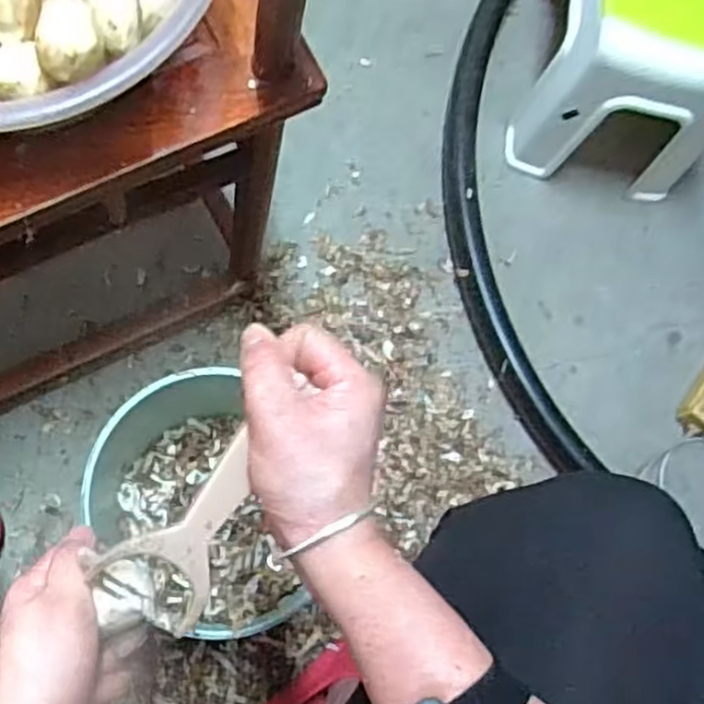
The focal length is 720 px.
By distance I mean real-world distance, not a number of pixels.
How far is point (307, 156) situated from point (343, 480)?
0.745 m

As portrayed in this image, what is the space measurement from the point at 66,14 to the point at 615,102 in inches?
27.37

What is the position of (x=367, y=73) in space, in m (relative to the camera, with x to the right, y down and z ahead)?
(0.008, -0.355, 1.058)

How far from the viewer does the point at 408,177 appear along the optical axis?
3.369 ft

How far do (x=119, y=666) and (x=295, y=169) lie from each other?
2.487ft

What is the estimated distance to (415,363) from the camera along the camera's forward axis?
3.110 feet

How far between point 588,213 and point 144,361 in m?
0.622

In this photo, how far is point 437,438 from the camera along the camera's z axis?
0.921m

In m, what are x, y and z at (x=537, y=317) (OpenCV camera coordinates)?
(0.230, -0.035, 1.017)

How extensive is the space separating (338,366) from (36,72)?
0.264m

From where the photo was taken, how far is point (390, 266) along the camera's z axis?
978 millimetres

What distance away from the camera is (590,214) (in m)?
1.084

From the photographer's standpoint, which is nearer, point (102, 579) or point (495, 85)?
point (102, 579)

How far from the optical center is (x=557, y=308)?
102.4 cm

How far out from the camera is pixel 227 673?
30.15 inches

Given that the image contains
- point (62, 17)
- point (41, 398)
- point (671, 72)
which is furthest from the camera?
point (671, 72)

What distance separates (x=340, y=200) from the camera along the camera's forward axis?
996mm

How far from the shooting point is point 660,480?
0.971 metres

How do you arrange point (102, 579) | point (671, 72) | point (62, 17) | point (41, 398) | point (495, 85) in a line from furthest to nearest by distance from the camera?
point (495, 85) > point (671, 72) > point (41, 398) > point (62, 17) > point (102, 579)

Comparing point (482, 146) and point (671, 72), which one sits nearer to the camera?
point (671, 72)

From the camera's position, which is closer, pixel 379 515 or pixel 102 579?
pixel 102 579

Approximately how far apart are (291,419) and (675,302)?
863 mm

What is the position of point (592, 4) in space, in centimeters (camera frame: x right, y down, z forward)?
(24.7, -36.2, 93.0)
